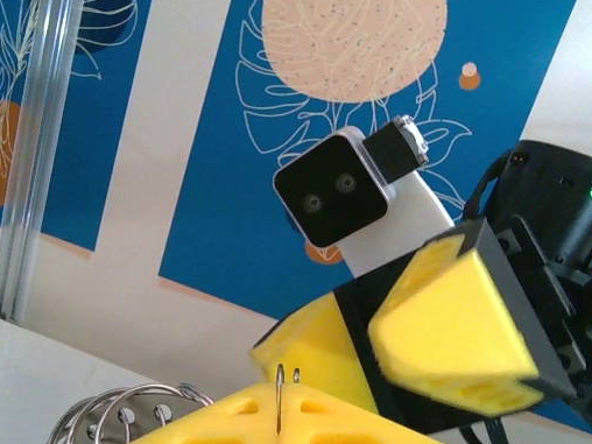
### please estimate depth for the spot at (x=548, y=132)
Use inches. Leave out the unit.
23.4

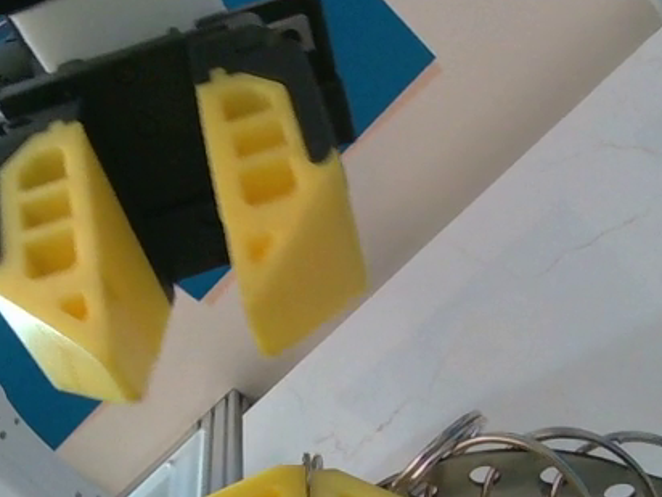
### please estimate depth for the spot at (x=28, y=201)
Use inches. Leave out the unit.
5.0

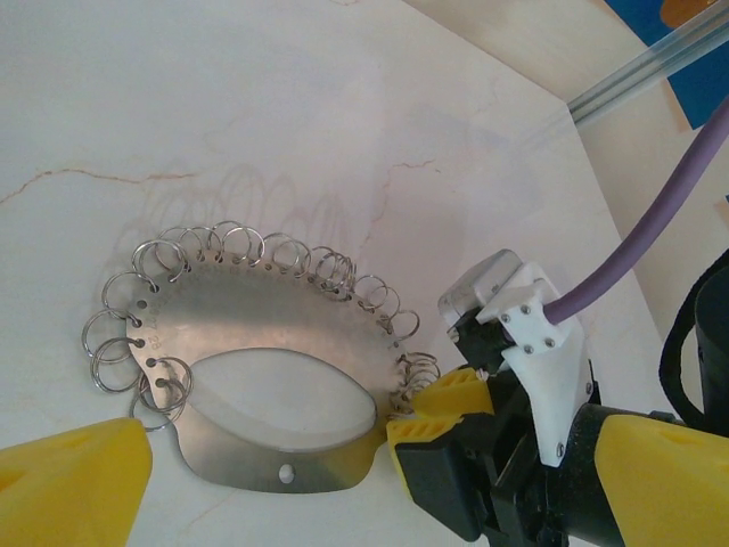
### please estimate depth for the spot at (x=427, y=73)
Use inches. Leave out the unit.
18.3

